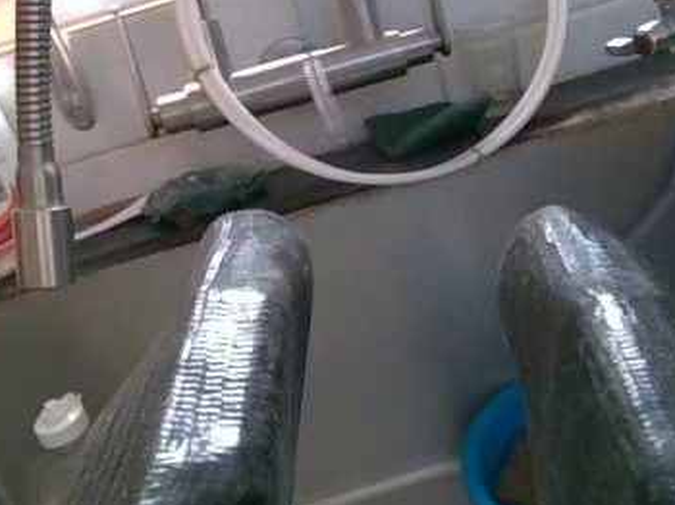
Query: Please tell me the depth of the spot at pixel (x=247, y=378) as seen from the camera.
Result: 6.5 centimeters
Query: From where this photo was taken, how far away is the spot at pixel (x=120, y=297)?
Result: 45.8 centimeters
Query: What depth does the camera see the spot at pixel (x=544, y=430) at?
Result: 8.7 centimeters
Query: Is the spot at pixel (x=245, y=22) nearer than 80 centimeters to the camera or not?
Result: yep
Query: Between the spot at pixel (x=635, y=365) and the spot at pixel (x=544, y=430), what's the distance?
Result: 2.3 centimeters
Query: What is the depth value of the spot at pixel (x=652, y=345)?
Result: 6.8 centimeters
